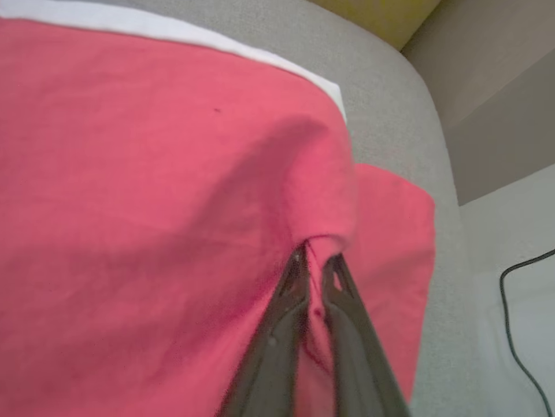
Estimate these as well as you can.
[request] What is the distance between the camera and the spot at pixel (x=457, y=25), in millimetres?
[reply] 362 millimeters
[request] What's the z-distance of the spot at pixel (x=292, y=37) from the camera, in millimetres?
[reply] 285 millimeters
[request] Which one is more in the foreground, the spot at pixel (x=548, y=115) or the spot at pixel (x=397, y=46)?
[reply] the spot at pixel (x=548, y=115)
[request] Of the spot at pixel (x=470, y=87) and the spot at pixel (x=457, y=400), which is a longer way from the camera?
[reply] the spot at pixel (x=470, y=87)
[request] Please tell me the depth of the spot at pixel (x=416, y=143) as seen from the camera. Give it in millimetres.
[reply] 296 millimeters
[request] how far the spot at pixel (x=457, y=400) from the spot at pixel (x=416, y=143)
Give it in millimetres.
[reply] 241 millimeters
